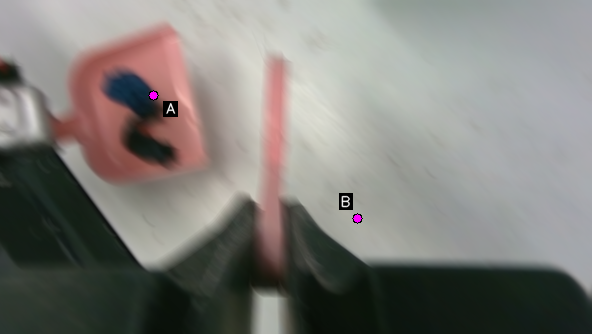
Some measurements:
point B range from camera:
425mm
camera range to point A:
386mm
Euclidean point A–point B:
266mm
